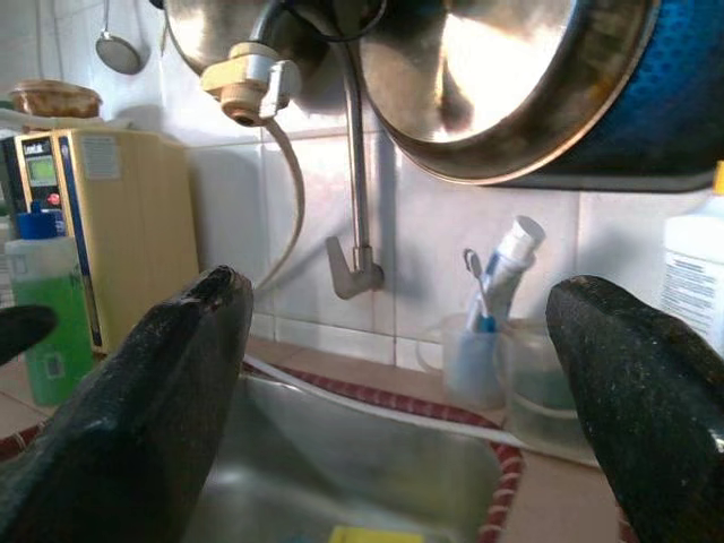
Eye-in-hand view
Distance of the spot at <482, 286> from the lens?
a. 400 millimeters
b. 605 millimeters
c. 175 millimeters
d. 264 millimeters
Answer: a
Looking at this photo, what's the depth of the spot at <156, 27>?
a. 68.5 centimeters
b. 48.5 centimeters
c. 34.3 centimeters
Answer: a
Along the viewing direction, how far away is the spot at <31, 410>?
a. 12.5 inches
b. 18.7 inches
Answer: b
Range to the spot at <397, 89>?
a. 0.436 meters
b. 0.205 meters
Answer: a
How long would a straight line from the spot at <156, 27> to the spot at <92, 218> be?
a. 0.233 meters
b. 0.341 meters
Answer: b
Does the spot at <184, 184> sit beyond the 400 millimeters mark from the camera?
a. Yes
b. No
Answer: a
